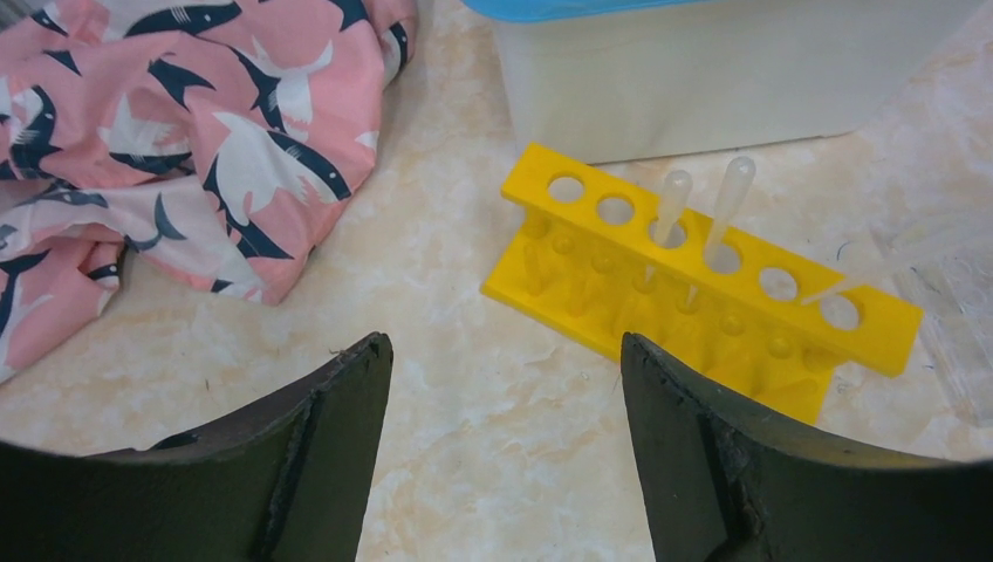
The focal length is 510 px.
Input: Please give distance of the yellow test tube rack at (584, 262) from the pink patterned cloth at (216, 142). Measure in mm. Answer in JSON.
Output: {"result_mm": 275}
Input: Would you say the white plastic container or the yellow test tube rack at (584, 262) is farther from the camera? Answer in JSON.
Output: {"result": "yellow test tube rack"}
